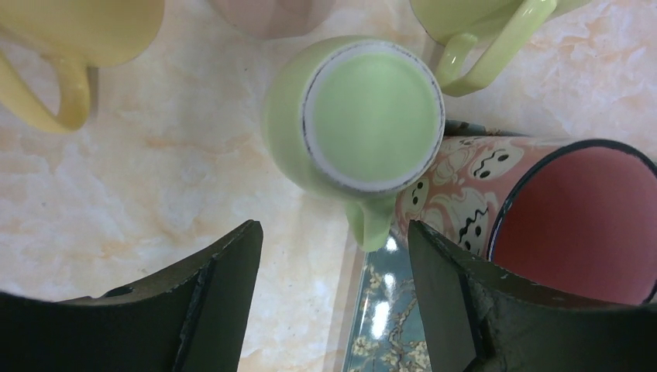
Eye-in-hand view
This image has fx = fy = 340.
1. With x increasing to the right across the image, is the x-coordinate of the yellow mug at 77,39 greater than that of the pink mug at 573,217?
No.
2. If the photo were cut vertically halfway between the pink mug at 573,217 and the green mug at 372,116, would the pink mug at 573,217 be on the right or left piece?
Right.
3. For someone behind the camera facing the same way, is the lime mug at 503,43 on their left-hand side?
No.
4. Would a gripper nudging the yellow mug at 77,39 straight to the image's vertical midline push it right or left?
Right.
5. After applying np.flipud to the image, which would appear lower, the pink mug at 573,217 or the green mug at 372,116?
The green mug.
6. Viewed from the camera, which direction does the green mug at 372,116 move if it trades places with the lime mug at 503,43: right or left?
Right.
